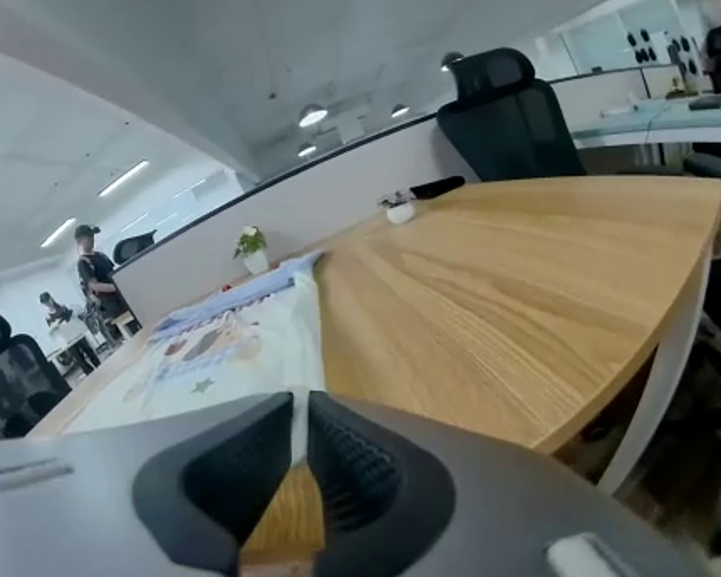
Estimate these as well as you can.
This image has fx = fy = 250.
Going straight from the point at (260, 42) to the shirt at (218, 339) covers 444.7 cm.
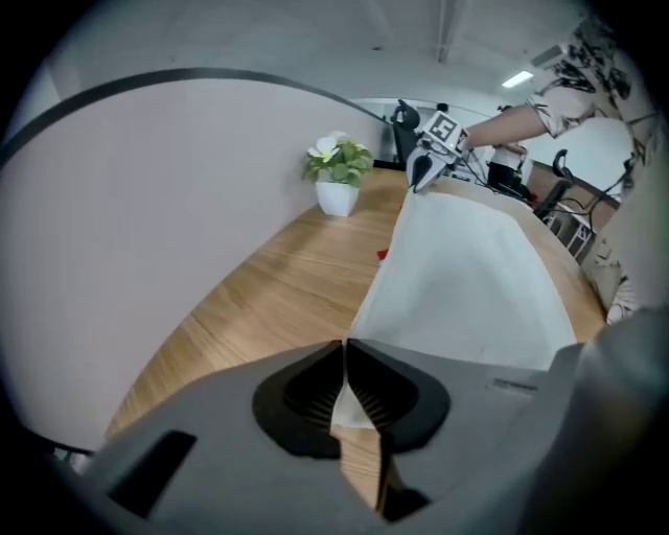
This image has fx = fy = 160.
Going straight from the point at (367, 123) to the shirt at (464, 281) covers 58.0 cm.
